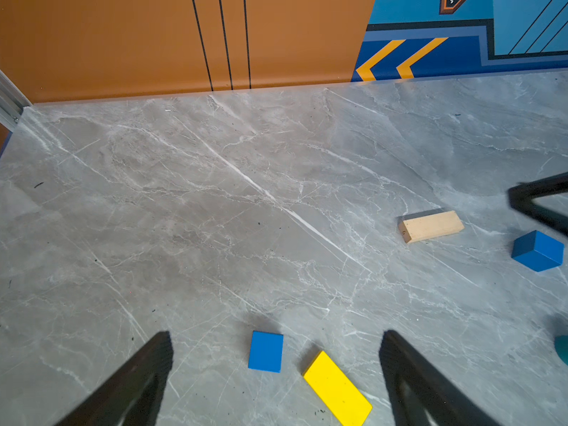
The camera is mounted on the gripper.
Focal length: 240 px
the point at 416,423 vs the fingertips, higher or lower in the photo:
Lower
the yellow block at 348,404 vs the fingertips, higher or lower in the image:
Lower
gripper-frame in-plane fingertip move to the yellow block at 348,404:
Right 6.7 cm, down 16.0 cm
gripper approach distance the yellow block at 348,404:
5.8 cm
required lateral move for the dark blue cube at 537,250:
Right
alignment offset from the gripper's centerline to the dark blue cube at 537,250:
Right 30.4 cm, down 7.6 cm
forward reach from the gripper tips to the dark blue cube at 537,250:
16.1 cm
